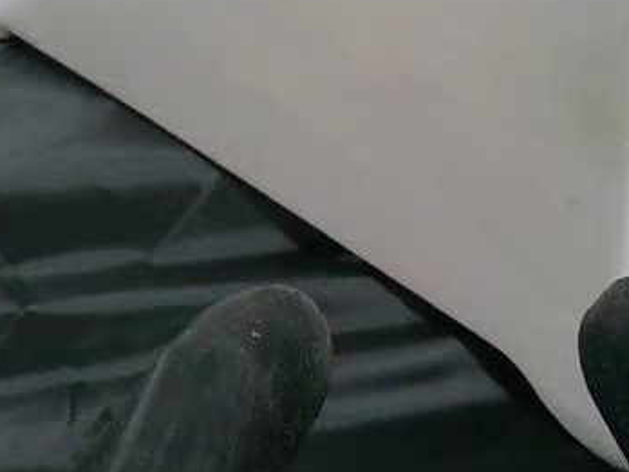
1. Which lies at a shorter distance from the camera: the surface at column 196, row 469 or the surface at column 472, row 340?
The surface at column 196, row 469 is the nearer one.
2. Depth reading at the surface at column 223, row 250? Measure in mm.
That's 297 mm.
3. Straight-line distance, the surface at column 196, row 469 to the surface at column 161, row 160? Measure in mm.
Roughly 295 mm in a straight line.
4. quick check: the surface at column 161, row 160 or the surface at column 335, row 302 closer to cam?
The surface at column 335, row 302 is closer.
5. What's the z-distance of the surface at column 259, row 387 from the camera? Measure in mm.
The surface at column 259, row 387 sits about 75 mm away.
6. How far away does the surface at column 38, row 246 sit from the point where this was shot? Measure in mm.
Close to 331 mm.
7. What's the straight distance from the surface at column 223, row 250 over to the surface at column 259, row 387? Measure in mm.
It's about 224 mm.
